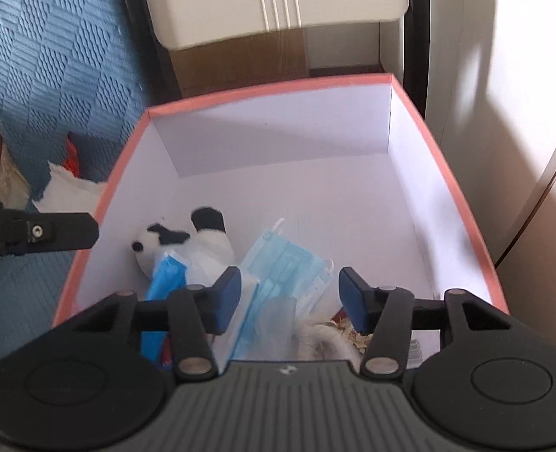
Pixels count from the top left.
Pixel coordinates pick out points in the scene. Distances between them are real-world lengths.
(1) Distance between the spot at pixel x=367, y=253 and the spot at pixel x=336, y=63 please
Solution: 105.9 centimetres
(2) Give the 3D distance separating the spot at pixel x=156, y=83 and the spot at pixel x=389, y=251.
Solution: 33.4 centimetres
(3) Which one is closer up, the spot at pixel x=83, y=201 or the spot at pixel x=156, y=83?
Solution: the spot at pixel x=156, y=83
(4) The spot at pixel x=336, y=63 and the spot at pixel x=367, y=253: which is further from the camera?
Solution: the spot at pixel x=336, y=63
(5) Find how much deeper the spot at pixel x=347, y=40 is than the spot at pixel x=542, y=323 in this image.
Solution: 78.7 centimetres
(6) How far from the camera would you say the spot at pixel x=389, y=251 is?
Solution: 32.3 centimetres
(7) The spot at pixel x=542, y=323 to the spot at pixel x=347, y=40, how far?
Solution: 113.9 centimetres
